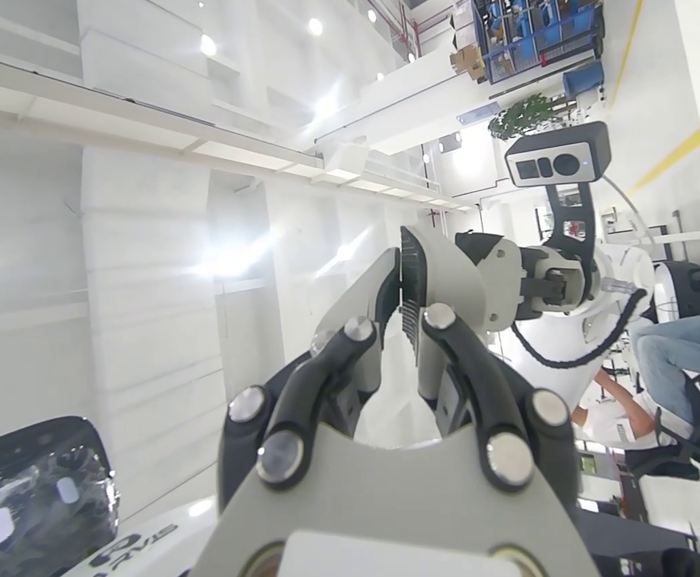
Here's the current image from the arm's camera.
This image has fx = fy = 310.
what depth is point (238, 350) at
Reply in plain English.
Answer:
About 5.30 m.
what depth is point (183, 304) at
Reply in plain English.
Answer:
About 4.64 m.
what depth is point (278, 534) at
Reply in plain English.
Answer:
About 0.06 m.
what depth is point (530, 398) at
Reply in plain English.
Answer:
About 0.07 m.
